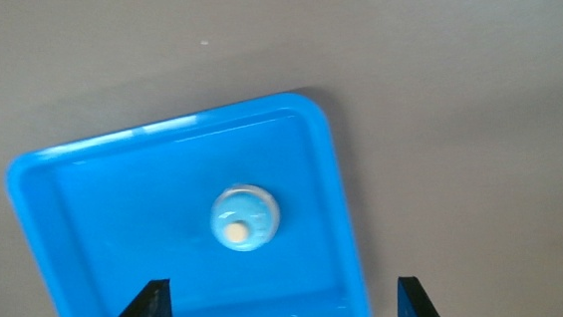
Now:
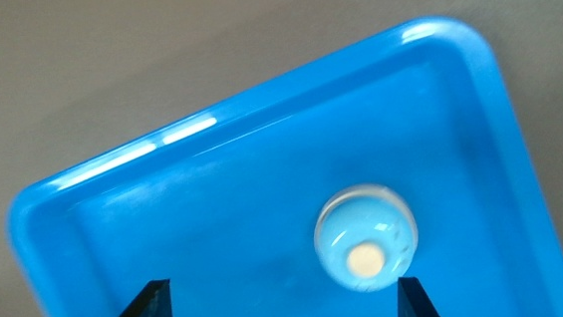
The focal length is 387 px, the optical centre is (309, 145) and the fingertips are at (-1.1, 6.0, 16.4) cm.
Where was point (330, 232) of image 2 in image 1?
[220, 212]
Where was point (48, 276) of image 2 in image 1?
[33, 217]
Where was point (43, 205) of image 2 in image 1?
[34, 167]
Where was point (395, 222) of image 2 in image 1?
[260, 212]
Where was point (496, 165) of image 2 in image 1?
[323, 189]
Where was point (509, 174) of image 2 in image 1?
[328, 196]
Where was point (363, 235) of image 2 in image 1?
[239, 217]
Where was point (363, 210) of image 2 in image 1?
[242, 202]
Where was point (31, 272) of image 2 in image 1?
[20, 212]
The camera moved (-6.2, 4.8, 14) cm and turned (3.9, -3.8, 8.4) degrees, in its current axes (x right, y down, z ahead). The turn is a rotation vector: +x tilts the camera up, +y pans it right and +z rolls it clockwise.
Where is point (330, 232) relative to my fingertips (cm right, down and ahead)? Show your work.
In image 1: (220, 212)
Lens distortion: small
Corrected for the turn = (220, 212) rotated by (-3.9, 3.8, -8.4) degrees = (258, 249)
Disparity in x = 258 − 330 = -72 px
Pixels from centre = 258 − 309 = -51 px
Depth = (focal length × move right − pixels from centre × move ahead) ÷ disparity = (387 × (-6.2) − (-51) × 14) ÷ (-72) = (-2399.4 − (-714)) ÷ (-72) = -1685.4 ÷ (-72) = 23.4 cm
Right of the camera = (x − centre x) × depth ÷ focal length = (330 − 309) × 23.4 ÷ 387 = 1.3 cm
Down from the camera = (y − centre y) × depth ÷ focal length = (232 − 145) × 23.4 ÷ 387 = 5.3 cm
From the fingertips = (right, down, depth) − fingertips = (1.3, 5.3, 23.4) − (-1.1, 6.0, 16.4) = (2.4, -0.7, 7.0) cm
Between the fingers? no
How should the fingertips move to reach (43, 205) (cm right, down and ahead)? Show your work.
In image 1: (34, 167)
Lens distortion: small
Corrected for the turn = (34, 167) rotated by (-3.9, 3.8, -8.4) degrees = (76, 229)
Disparity in x = 76 − 43 = 33 px
Pixels from centre = 76 − 309 = -233 px
Depth = (focal length × move right − pixels from centre × move ahead) ÷ disparity = (387 × (-6.2) − (-233) × 14) ÷ 33 = (-2399.4 − (-3262)) ÷ 33 = 862.6 ÷ 33 = 26.1 cm
Right of the camera ≈ -18.2 cm
Down from the camera ≈ 4.2 cm
From the fingertips = (right, down, depth) − fingertips = (-18.2, 4.2, 26.1) − (-1.1, 6.0, 16.4) = (-17.1, -1.8, 9.7) cm
Between the fingers? no
